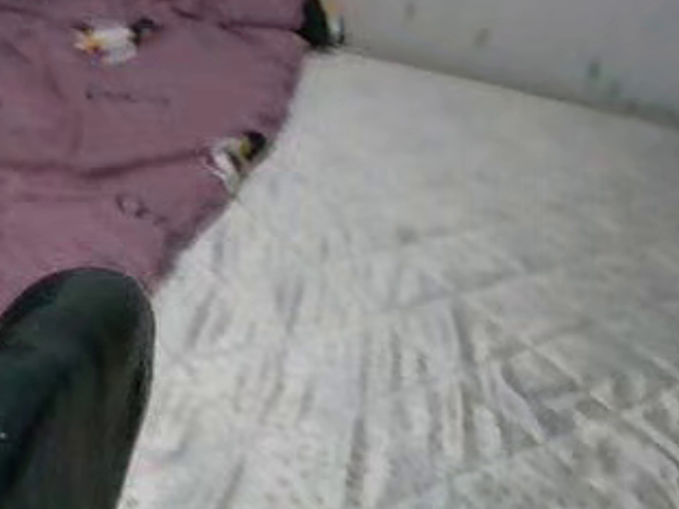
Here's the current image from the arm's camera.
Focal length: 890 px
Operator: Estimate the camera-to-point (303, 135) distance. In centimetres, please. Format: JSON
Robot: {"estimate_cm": 111}
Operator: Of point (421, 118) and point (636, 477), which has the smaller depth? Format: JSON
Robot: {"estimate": "point (636, 477)"}
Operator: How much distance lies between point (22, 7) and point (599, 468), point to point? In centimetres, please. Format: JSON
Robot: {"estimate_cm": 97}
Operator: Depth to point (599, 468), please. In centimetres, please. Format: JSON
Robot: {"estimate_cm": 66}
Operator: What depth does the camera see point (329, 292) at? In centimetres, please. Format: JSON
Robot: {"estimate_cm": 81}
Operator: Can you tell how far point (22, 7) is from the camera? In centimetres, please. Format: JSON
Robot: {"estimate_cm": 122}
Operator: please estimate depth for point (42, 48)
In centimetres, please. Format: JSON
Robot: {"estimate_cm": 110}
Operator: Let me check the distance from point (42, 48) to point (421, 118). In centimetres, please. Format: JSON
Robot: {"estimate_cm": 50}
